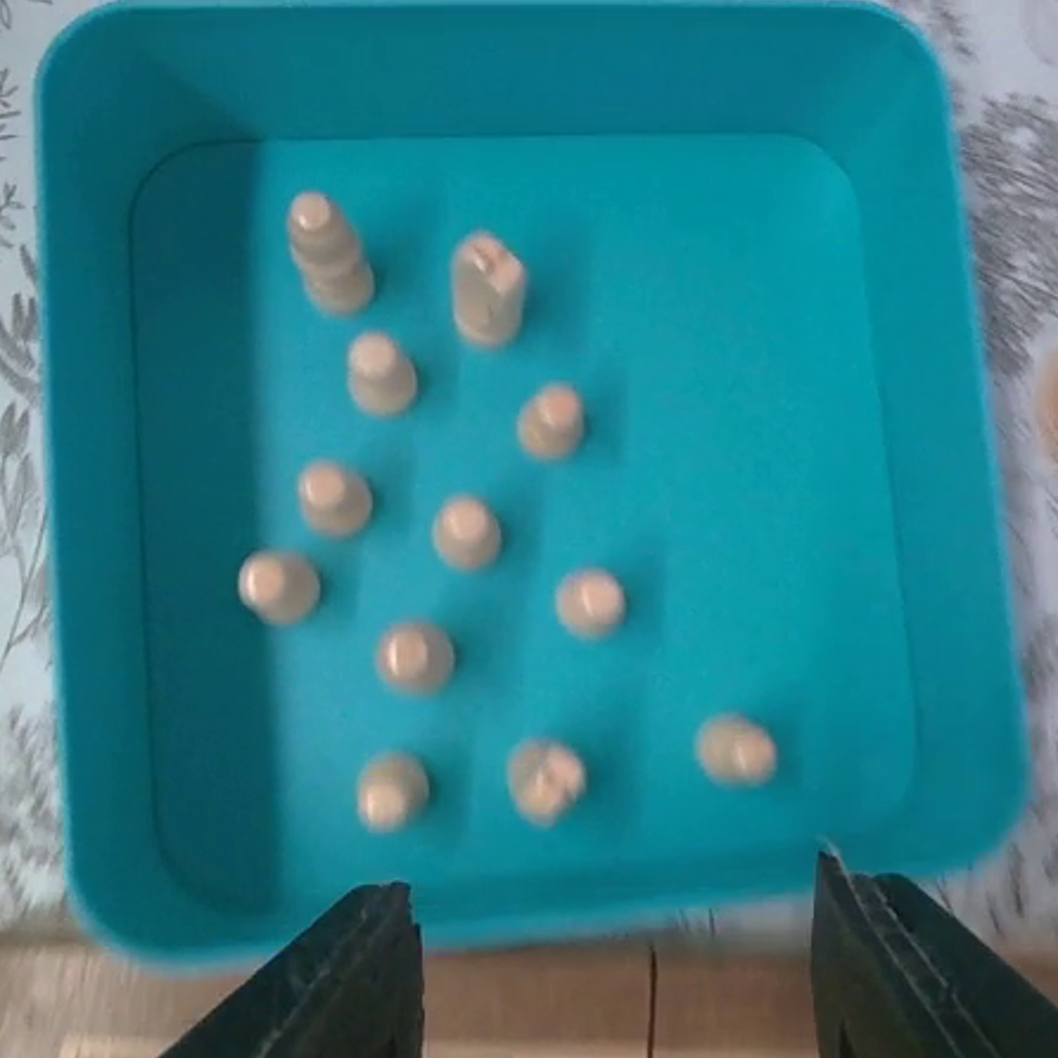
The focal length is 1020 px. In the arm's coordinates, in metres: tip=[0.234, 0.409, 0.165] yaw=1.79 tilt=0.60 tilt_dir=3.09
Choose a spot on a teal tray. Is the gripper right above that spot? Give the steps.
Teal tray: at (693, 145)
Where the gripper would land: (546, 815)
Offset right in the picture ~ 0.039 m
Offset up in the picture ~ 0.167 m
Picture right, in the arm's axes = (cos(yaw), sin(yaw)) = (cos(1.79), sin(1.79)) = (-0.217, 0.976)
Picture up, in the arm's axes = (-sin(yaw), cos(yaw)) = (-0.976, -0.217)
Move = offset right * picture right + offset up * picture up = 0.039 * (-0.217, 0.976) + 0.167 * (-0.976, -0.217) = (-0.171, 0.002) m
New position = tip + move = (0.234, 0.409) + (-0.171, 0.002) = (0.063, 0.411) m
Distance to move = sqrt((-0.171)**2 + 0.002**2) = 0.171 m
Lined up (within 0.02 m)? 0.171 >= 0.02, so no
